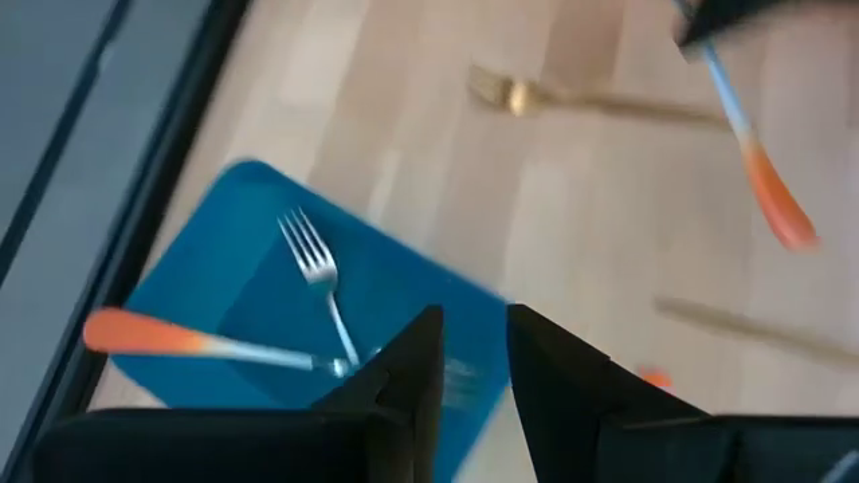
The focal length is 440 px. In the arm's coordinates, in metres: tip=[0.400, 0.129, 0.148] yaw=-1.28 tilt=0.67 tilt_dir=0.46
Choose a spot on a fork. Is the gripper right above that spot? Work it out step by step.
Fork: pixel (312, 252)
Going straight down, the gripper lands at: (488, 358)
Gap right in the picture ~ -0.112 m
Gap up in the picture ~ 0.067 m
Picture right, in the arm's axes = (cos(yaw), sin(yaw)) = (cos(-1.28), sin(-1.28)) = (0.287, -0.958)
Picture up, in the arm's axes = (-sin(yaw), cos(yaw)) = (0.958, 0.287)
Move = gap right * picture right + gap up * picture up = -0.112 * (0.287, -0.958) + 0.067 * (0.958, 0.287) = (0.032, 0.127) m
New position = tip + move = (0.400, 0.129) + (0.032, 0.127) = (0.432, 0.256) m
Distance to move = sqrt(0.032**2 + 0.127**2) = 0.131 m
Lined up (within 0.02 m)? 0.131 >= 0.02, so no
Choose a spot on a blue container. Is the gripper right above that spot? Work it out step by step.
Blue container: pixel (224, 286)
Going straight down, the gripper lands at: (488, 358)
Gap right in the picture ~ -0.165 m
Gap up in the picture ~ 0.045 m
Picture right, in the arm's axes = (cos(yaw), sin(yaw)) = (cos(-1.28), sin(-1.28)) = (0.287, -0.958)
Picture up, in the arm's axes = (-sin(yaw), cos(yaw)) = (0.958, 0.287)
Move = gap right * picture right + gap up * picture up = -0.165 * (0.287, -0.958) + 0.045 * (0.958, 0.287) = (-0.004, 0.171) m
New position = tip + move = (0.400, 0.129) + (-0.004, 0.171) = (0.396, 0.300) m
Distance to move = sqrt((-0.004)**2 + 0.171**2) = 0.171 m
Lined up (within 0.02 m)? 0.171 >= 0.02, so no
